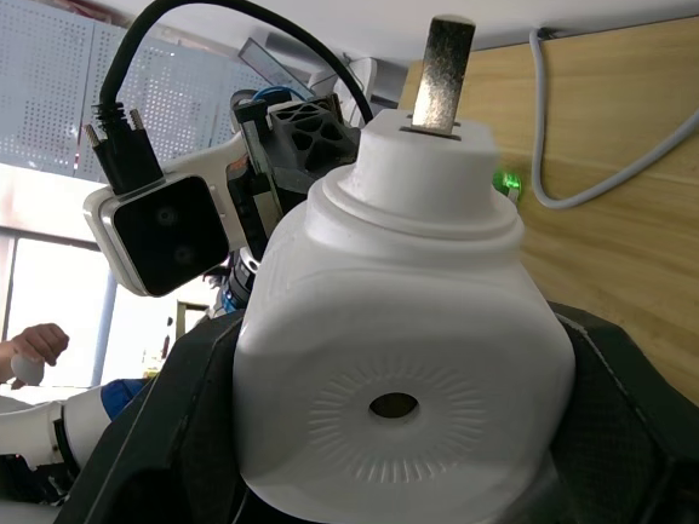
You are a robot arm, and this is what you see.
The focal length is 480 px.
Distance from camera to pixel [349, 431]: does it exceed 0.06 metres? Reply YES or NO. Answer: YES
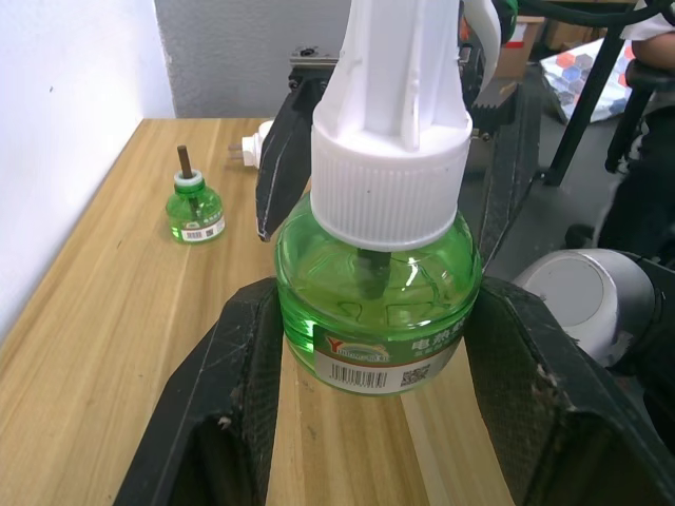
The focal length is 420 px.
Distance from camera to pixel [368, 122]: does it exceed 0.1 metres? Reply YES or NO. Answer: NO
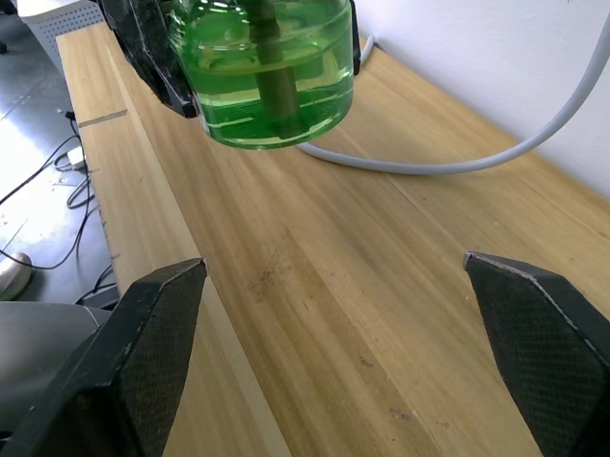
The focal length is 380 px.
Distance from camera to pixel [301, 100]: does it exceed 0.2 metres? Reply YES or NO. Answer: NO
